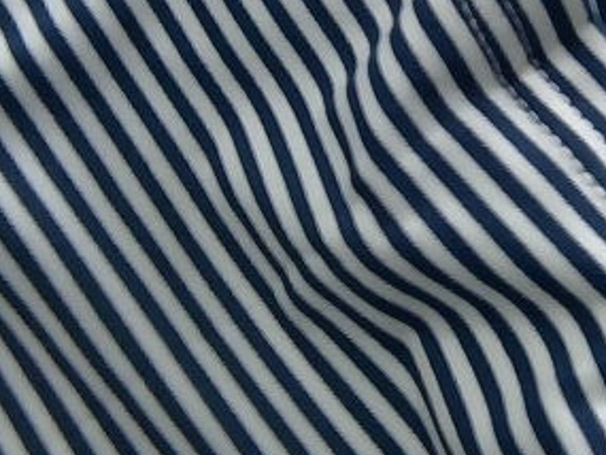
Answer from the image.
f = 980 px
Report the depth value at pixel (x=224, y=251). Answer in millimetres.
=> Maybe 188 mm.
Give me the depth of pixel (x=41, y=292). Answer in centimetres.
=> Estimated at 19.0 cm.
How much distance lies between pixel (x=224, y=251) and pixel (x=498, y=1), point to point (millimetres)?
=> Just about 69 mm.
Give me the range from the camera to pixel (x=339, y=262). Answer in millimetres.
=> Close to 176 mm.
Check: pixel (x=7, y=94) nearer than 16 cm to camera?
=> nope
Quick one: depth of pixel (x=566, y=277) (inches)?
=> I'd estimate 6.3 in.
